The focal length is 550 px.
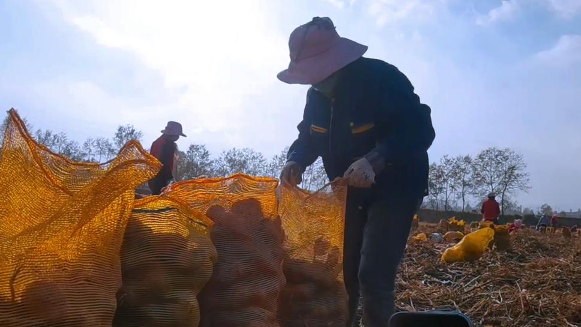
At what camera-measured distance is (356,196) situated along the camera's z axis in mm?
3073

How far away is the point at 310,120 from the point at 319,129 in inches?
4.2

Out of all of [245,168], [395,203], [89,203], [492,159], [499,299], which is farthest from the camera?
[492,159]

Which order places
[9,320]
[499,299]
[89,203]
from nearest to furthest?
[9,320] < [89,203] < [499,299]

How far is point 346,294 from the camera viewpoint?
2.50 metres

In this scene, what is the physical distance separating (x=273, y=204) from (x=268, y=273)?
0.42 meters

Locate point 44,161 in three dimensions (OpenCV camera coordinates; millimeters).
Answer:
(-774, -6, 1743)

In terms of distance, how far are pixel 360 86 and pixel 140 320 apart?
1817 mm

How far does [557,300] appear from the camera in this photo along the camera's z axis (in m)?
4.60

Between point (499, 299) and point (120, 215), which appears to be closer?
point (120, 215)

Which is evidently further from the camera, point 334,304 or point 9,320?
point 334,304

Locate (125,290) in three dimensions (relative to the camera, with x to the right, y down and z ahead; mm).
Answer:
(-486, 374, 1618)

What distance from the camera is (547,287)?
18.6ft

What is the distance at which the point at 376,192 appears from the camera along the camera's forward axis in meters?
2.96

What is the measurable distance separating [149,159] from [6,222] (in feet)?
1.45

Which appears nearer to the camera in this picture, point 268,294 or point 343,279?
point 268,294

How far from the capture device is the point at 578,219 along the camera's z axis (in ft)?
150

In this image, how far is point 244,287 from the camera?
1.87 m

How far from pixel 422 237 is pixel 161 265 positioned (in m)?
11.7

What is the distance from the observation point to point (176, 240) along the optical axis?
1.68 meters

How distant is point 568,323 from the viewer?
4013mm

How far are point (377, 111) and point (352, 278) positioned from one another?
0.96 metres

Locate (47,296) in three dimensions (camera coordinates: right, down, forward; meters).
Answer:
(-0.59, 0.32, 1.33)
